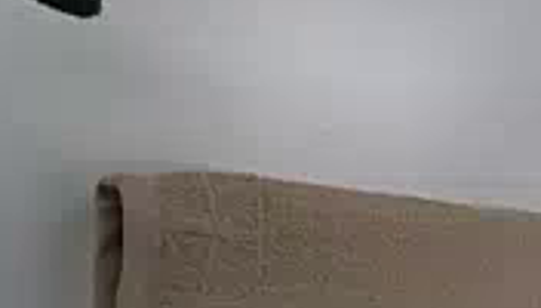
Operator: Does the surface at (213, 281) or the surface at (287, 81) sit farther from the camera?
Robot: the surface at (287, 81)
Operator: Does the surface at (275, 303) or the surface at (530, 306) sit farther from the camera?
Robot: the surface at (530, 306)
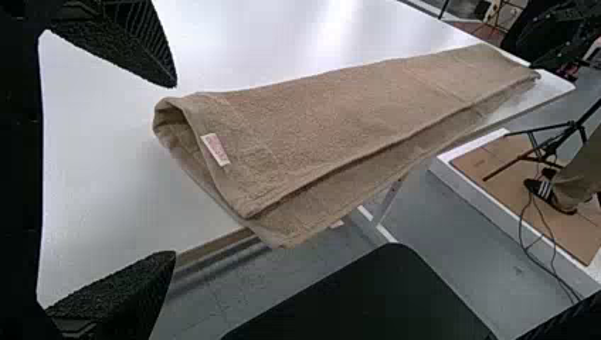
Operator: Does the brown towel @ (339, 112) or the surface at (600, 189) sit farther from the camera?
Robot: the surface at (600, 189)
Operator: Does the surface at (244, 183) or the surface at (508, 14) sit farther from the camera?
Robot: the surface at (508, 14)
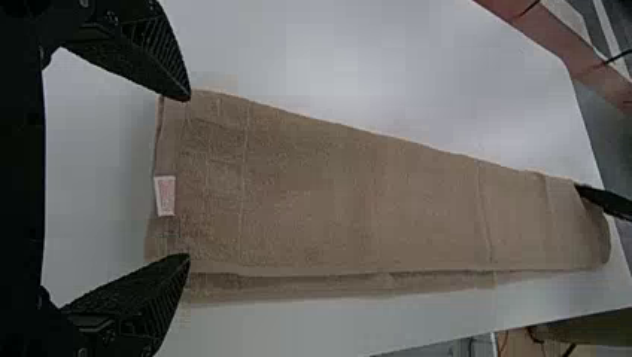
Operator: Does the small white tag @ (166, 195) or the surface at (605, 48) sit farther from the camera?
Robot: the surface at (605, 48)
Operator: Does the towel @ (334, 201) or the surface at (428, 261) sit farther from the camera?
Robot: the surface at (428, 261)
